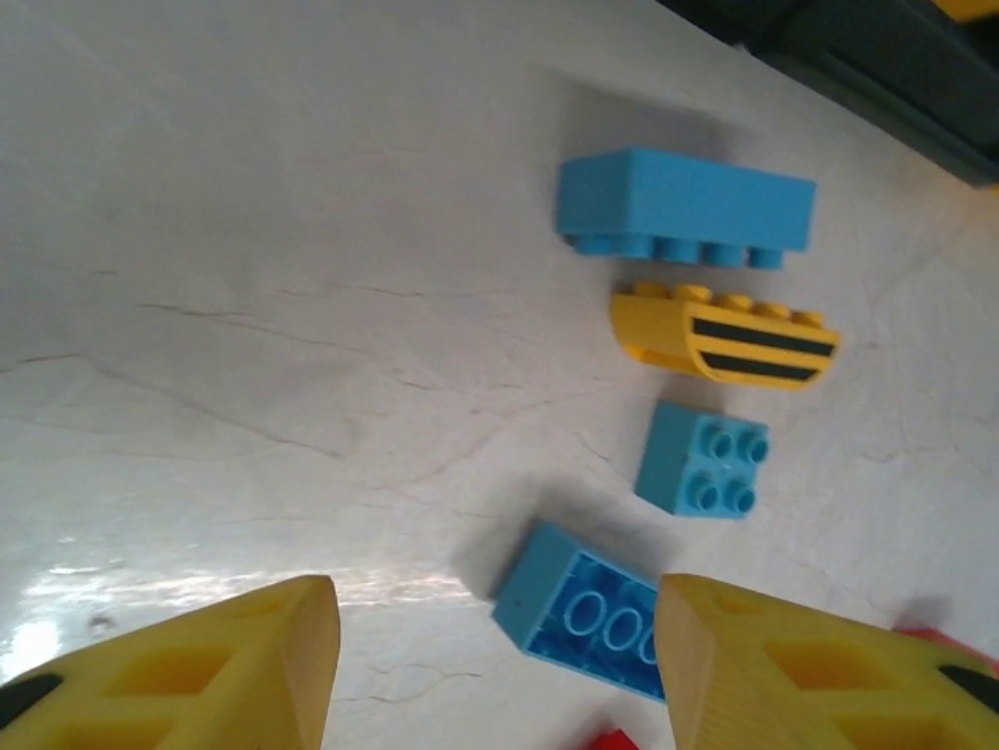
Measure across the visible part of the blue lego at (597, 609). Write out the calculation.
True size ≈ 3.1 cm
Edges: (570, 667), (618, 569)
Size in the image = √((618 − 570)² + (667 − 569)²) = 109 px
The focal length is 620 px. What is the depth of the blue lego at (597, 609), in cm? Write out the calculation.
Depth = focal length × true size ÷ size in the image = 620 × 3.1 ÷ 109 = 17.6 cm
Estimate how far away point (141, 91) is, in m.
0.121
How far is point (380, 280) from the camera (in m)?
0.149
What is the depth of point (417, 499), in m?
0.164
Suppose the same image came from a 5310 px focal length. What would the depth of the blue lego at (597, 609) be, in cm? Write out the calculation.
Depth = focal length × true size ÷ size in the image = 5310 × 3.1 ÷ 109 = 151.0 cm
